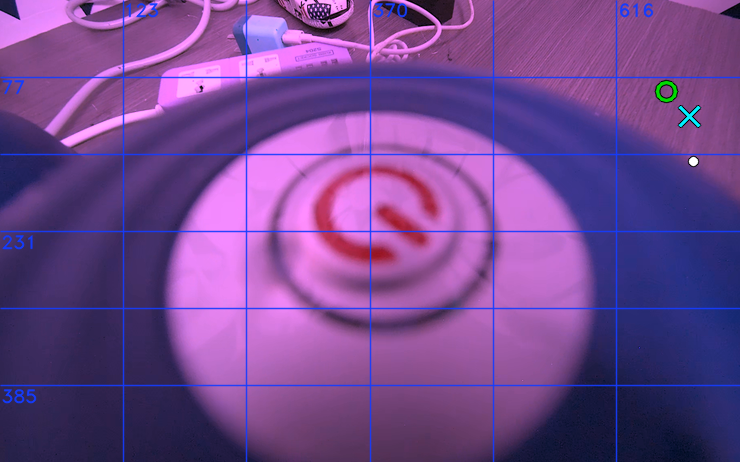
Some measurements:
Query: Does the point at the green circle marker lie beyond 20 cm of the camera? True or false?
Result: True.
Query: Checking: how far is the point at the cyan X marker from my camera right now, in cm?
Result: 23.6 cm.
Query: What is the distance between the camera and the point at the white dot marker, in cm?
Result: 21.0 cm.
